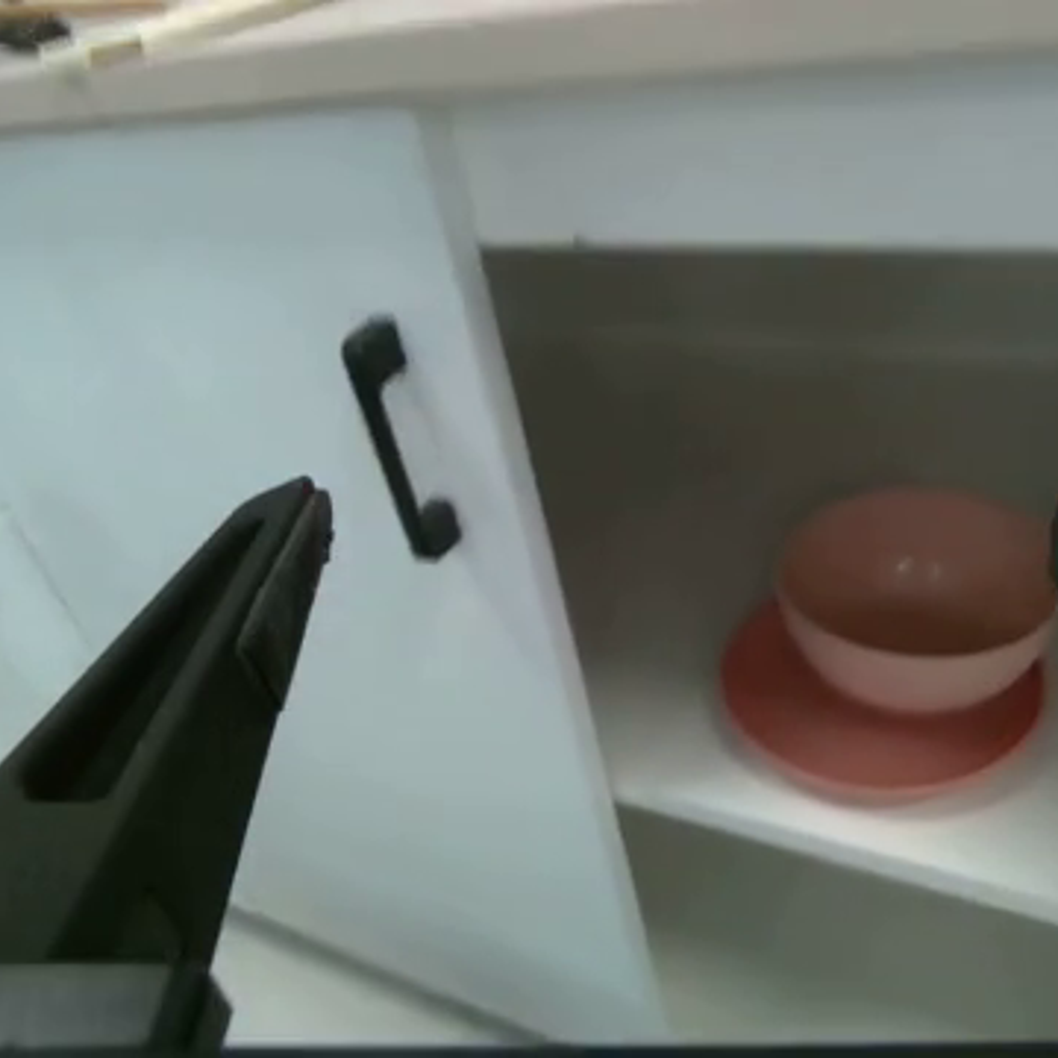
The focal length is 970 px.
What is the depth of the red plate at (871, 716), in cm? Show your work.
Real size ≈ 14.8 cm
Edges: (723, 682), (1010, 748)
Apparent size = √((1010 − 723)² + (748 − 682)²) = 294 px
Distance = focal length × real size ÷ apparent size = 970 × 14.8 ÷ 294 = 48.8 cm
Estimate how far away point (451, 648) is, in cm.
45.1
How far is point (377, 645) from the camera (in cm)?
47.8
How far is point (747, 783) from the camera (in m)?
0.496
